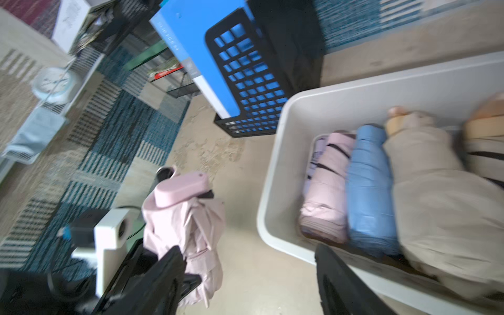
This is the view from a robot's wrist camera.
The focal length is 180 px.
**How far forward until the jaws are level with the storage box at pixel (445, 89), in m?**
0.146 m

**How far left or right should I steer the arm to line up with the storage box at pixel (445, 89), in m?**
0.217 m right

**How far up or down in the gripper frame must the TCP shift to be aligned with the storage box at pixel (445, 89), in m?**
0.062 m up

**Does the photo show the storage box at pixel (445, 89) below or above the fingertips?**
above

